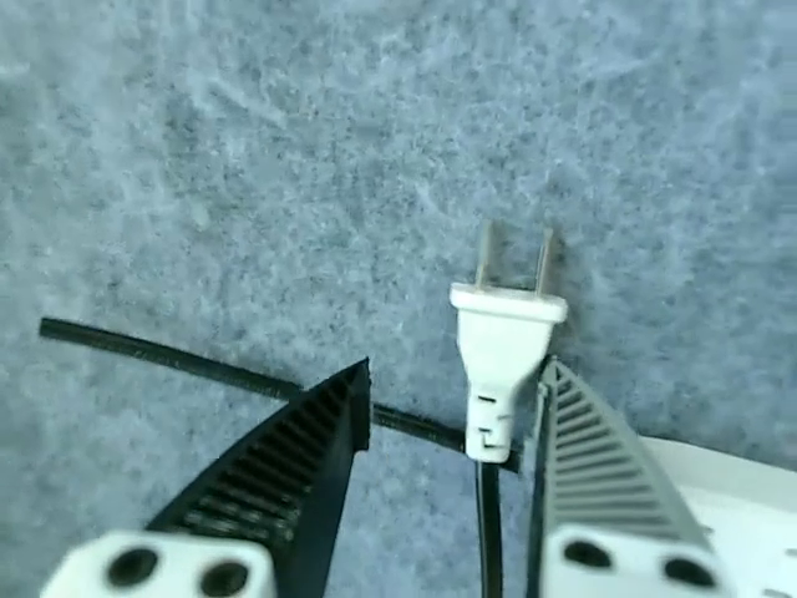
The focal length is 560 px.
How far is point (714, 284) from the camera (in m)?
0.12
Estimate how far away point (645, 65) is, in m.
0.11
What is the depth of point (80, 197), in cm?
13.3
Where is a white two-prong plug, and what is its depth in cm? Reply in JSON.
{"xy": [504, 327], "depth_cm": 12.1}
